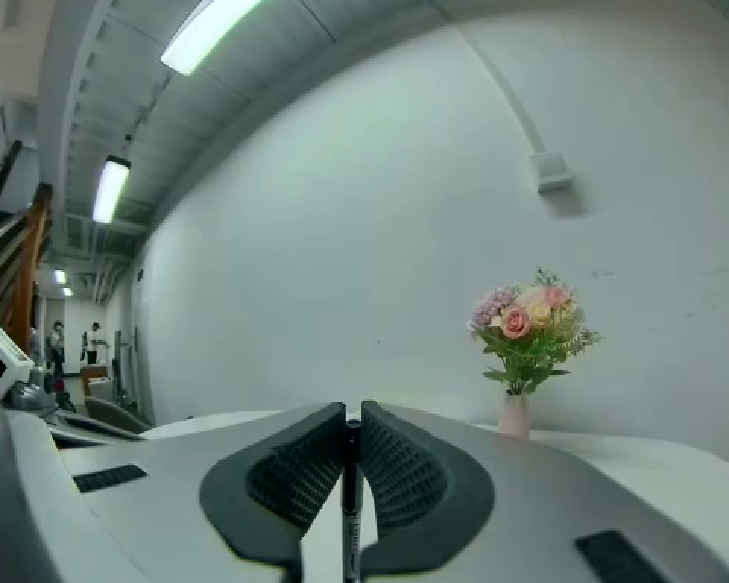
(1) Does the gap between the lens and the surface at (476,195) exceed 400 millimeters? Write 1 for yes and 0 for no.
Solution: 1
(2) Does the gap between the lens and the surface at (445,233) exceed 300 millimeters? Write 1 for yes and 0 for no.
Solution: 1
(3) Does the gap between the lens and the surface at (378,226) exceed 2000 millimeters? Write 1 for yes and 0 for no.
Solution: 0
